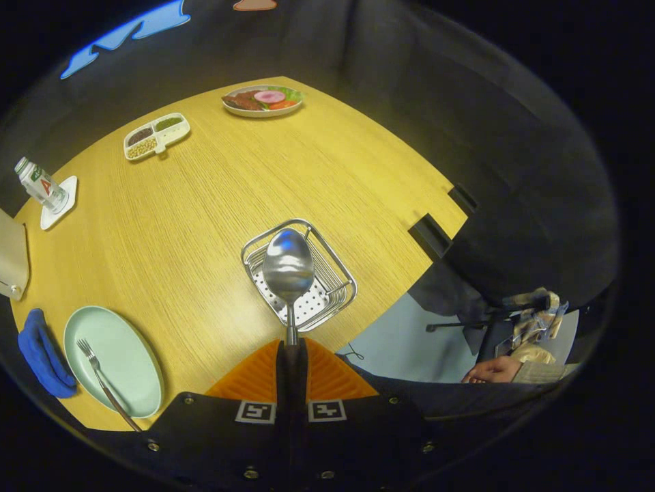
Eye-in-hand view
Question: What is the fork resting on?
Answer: The fork is resting on the oval plate at the lower left.

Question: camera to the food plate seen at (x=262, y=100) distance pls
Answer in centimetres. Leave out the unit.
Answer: 40.9

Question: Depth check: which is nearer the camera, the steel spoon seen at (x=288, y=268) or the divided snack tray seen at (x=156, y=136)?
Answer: steel spoon

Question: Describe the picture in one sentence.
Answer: A gripper holds a metal spoon above a wire basket on a wooden table, with a plate and fork, a blue cloth, a bottle, a divided tray and a plate of food around it.

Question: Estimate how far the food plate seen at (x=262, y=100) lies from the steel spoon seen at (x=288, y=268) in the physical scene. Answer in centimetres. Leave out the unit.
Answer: 51.3

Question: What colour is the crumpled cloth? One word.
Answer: Blue

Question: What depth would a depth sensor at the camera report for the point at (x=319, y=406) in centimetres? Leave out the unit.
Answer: 6.3

